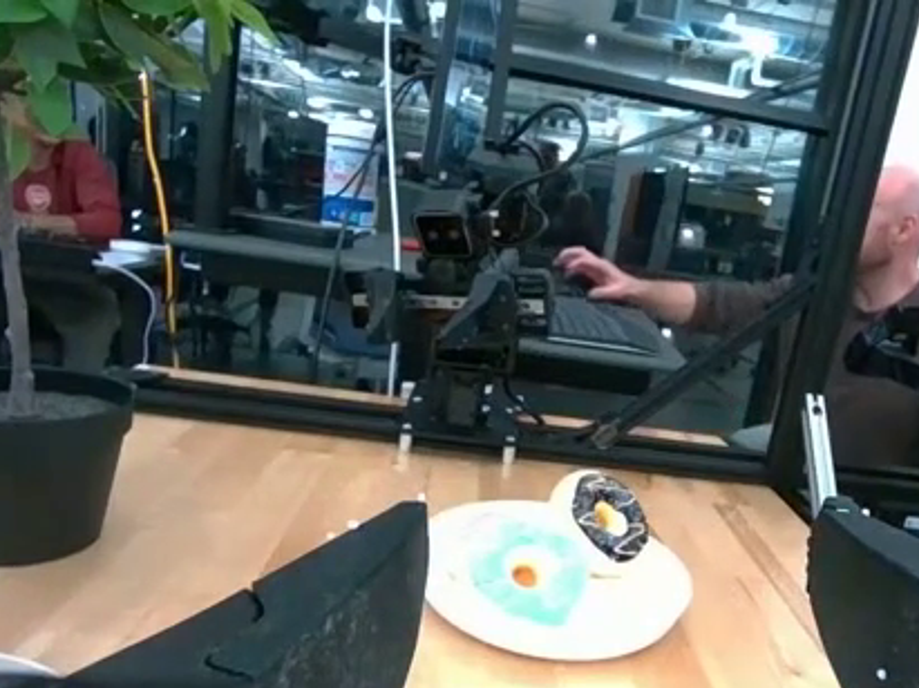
Measured against the claw, the white plate located at x=627, y=613 lies right.
Depth-wise, along the approach, the white plate located at x=627, y=613 lies in front of the fingers by 31.8 cm.
The vertical component of the white plate located at x=627, y=613's offset from the gripper axis, in the wrist image, is 24.1 cm down.
